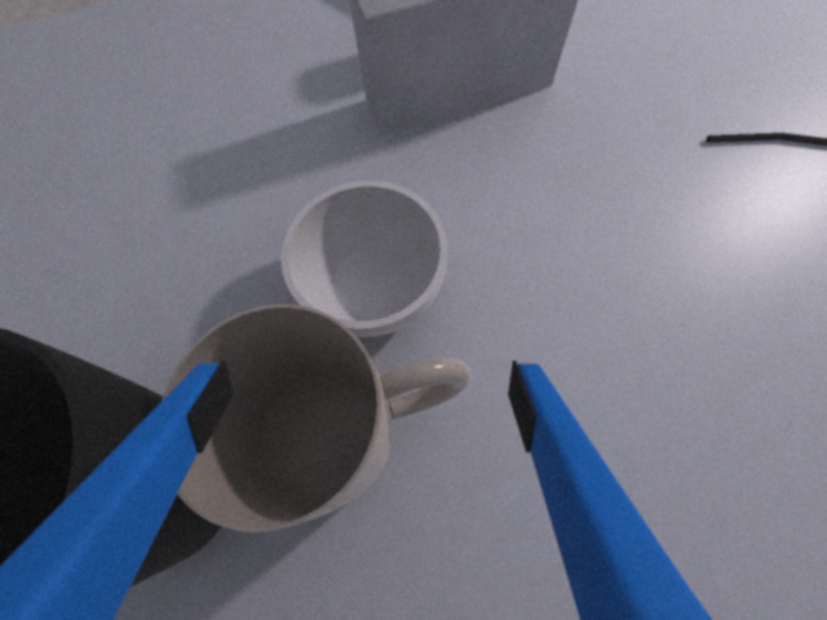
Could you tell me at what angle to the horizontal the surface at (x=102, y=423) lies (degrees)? 88
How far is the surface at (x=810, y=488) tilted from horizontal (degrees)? 0
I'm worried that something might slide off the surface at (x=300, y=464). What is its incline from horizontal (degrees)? 0
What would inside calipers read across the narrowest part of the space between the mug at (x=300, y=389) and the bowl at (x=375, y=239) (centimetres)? 1
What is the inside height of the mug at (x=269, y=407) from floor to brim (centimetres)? 9
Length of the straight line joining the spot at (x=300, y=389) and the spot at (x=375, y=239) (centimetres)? 10
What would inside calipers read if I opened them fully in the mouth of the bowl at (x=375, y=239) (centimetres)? 8
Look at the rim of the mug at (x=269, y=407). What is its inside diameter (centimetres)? 7
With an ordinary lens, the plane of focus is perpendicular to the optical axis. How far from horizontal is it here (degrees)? 21
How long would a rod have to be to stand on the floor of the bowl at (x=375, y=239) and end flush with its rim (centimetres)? 4
